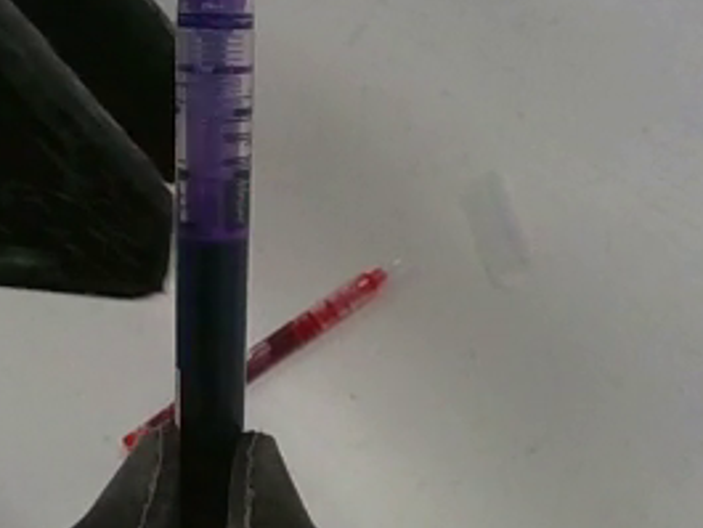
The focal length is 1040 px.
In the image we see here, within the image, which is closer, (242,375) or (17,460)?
(242,375)

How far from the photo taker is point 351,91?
17.58 inches

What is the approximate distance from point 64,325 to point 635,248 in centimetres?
22.5

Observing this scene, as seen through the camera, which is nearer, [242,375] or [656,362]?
[242,375]

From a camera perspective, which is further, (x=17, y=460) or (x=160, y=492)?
(x=17, y=460)

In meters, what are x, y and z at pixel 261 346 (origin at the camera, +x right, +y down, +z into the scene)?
(-0.034, 0.031, 0.386)

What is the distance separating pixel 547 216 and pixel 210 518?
275mm

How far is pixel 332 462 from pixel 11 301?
0.17 metres

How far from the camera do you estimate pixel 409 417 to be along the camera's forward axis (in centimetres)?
36.4

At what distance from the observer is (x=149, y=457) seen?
13.1 cm

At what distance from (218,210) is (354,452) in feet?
0.79

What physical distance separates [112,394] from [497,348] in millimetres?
149

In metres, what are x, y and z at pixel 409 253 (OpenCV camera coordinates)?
(0.021, -0.003, 0.398)

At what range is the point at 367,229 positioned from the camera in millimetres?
409

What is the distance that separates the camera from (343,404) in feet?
1.22

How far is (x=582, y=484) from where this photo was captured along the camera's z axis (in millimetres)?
338

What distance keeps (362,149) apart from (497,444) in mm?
140

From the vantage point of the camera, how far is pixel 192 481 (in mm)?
136

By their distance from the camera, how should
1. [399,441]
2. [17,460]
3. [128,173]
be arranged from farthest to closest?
1. [17,460]
2. [399,441]
3. [128,173]

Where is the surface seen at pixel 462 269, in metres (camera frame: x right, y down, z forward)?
(0.040, 0.003, 0.389)

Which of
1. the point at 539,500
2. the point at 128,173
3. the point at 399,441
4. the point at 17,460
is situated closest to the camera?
the point at 128,173

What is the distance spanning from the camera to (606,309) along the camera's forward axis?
1.205 ft

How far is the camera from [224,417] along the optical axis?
0.14 metres
